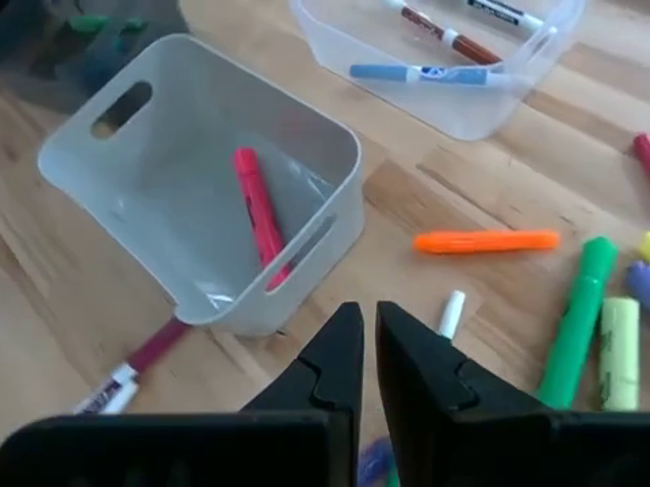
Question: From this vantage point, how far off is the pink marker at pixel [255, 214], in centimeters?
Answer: The camera is 31.5 cm from the pink marker at pixel [255, 214].

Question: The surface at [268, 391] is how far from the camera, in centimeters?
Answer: The camera is 6.4 cm from the surface at [268, 391].

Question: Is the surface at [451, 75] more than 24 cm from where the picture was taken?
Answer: Yep.

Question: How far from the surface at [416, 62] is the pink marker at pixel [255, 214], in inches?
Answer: Roughly 7.3 in.

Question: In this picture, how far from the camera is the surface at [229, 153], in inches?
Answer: Somewhere near 14.3 in.

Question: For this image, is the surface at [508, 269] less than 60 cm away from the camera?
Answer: Yep.

